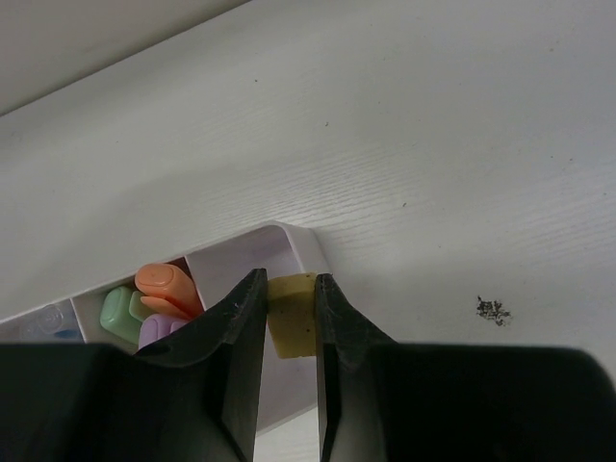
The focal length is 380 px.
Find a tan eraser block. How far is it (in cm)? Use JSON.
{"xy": [290, 293], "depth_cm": 13.9}
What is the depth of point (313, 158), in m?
0.260
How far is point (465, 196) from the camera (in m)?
0.238
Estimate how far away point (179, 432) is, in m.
0.058
